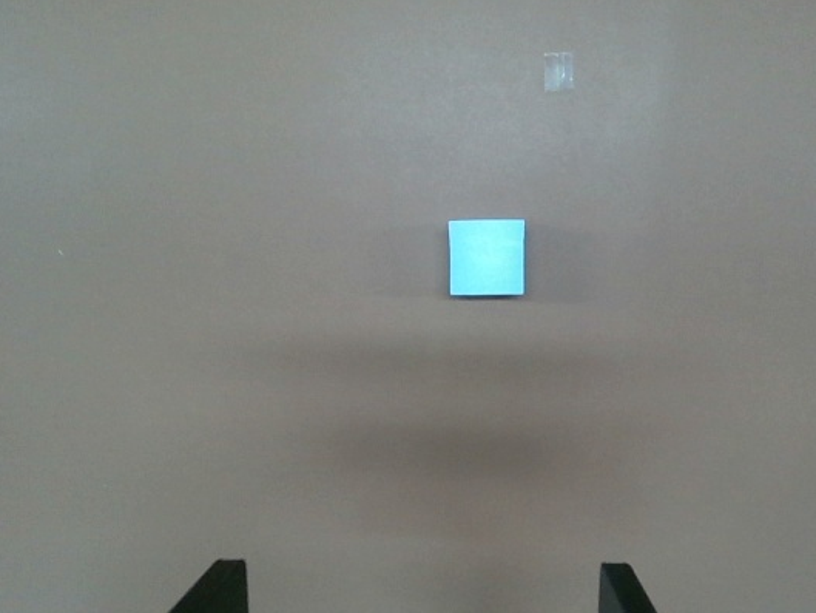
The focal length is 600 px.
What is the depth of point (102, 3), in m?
0.50
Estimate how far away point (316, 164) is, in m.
0.53
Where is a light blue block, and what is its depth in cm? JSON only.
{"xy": [486, 244], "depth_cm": 49.7}
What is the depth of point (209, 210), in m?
0.54
